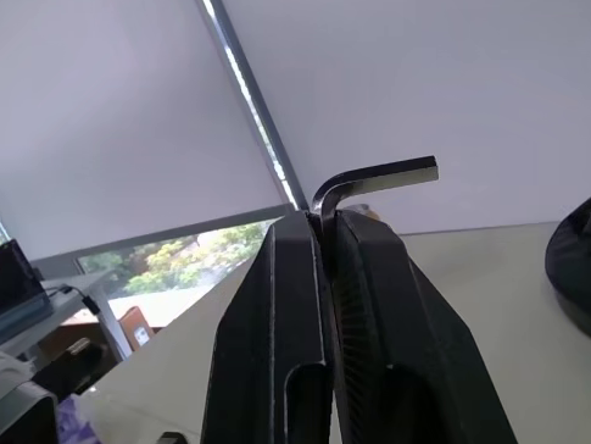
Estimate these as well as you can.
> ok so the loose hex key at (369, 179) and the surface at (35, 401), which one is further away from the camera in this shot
The surface at (35, 401) is more distant.
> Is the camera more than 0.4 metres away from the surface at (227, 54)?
Yep.
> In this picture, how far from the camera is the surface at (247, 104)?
It's roughly 89.4 centimetres from the lens.
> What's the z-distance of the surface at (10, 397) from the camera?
Roughly 14.2 centimetres.
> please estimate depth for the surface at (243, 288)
The depth is 7.5 centimetres.
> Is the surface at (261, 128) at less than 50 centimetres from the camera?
Nope.
